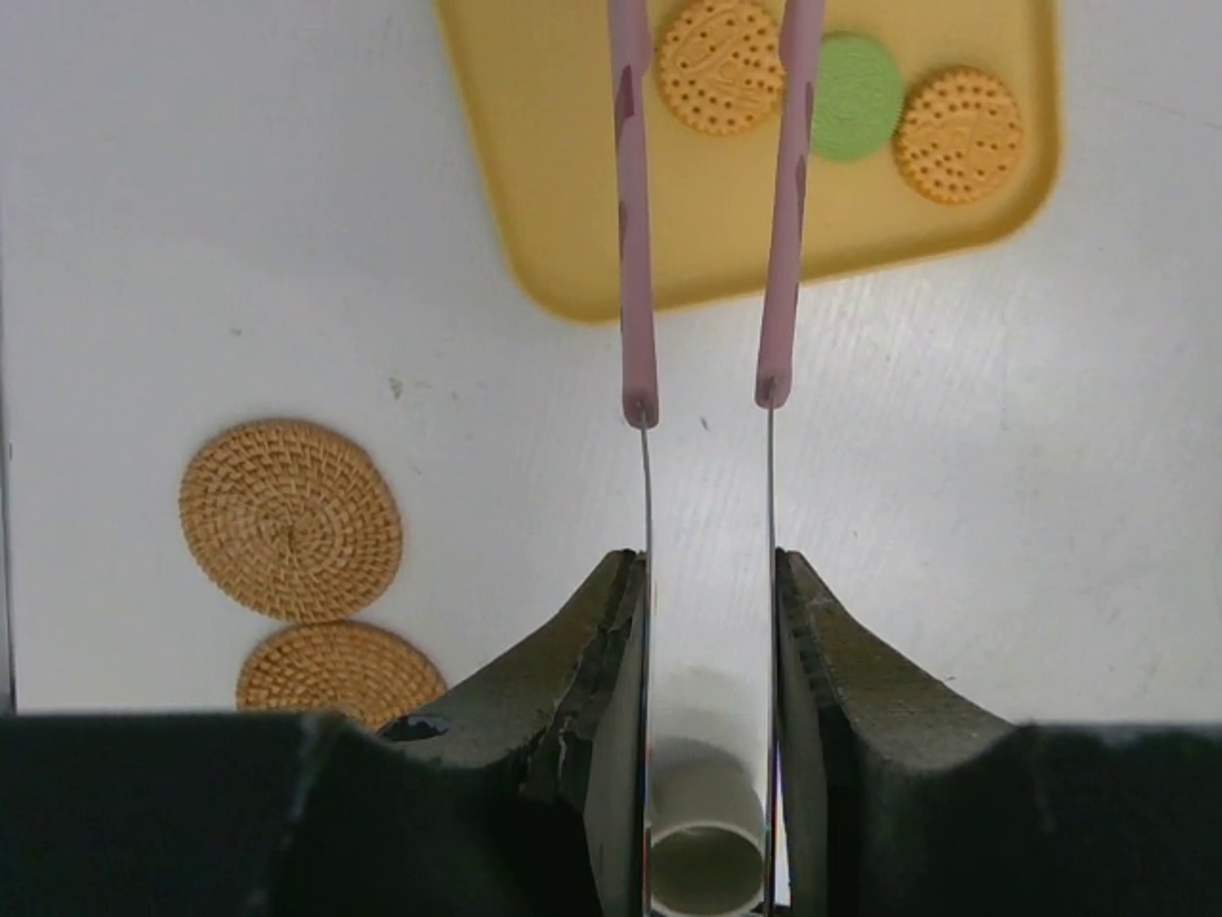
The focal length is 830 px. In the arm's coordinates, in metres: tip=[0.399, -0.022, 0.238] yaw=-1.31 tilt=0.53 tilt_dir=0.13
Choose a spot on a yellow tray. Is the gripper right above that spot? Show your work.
Yellow tray: at (529, 52)
Spot straight below the gripper: (686, 334)
Offset right in the image ≈ -0.057 m
Offset up in the image ≈ 0.109 m
Image right, in the arm's axes = (cos(yaw), sin(yaw)) = (cos(-1.31), sin(-1.31)) = (0.258, -0.966)
Image up, in the arm's axes = (-sin(yaw), cos(yaw)) = (0.966, 0.258)
Move = offset right * image right + offset up * image up = -0.057 * (0.258, -0.966) + 0.109 * (0.966, 0.258) = (0.091, 0.083) m
Goal = tip + move = (0.399, -0.022) + (0.091, 0.083) = (0.490, 0.061) m
Distance to move = sqrt(0.091^2 + 0.083^2) = 0.123 m
Lined up (within 0.02 m)? 0.123 >= 0.02, so no
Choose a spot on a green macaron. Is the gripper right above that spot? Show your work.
Green macaron: at (856, 86)
Spot straight below the gripper: (686, 334)
Offset right in the image ≈ 0.066 m
Offset up in the image ≈ 0.096 m
Image right, in the arm's axes = (cos(yaw), sin(yaw)) = (cos(-1.31), sin(-1.31)) = (0.258, -0.966)
Image up, in the arm's axes = (-sin(yaw), cos(yaw)) = (0.966, 0.258)
Move = offset right * image right + offset up * image up = 0.066 * (0.258, -0.966) + 0.096 * (0.966, 0.258) = (0.110, -0.039) m
Goal = tip + move = (0.399, -0.022) + (0.110, -0.039) = (0.509, -0.061) m
Distance to move = sqrt(0.110^2 + (-0.039)^2) = 0.117 m
Lined up (within 0.02 m)? 0.117 >= 0.02, so no
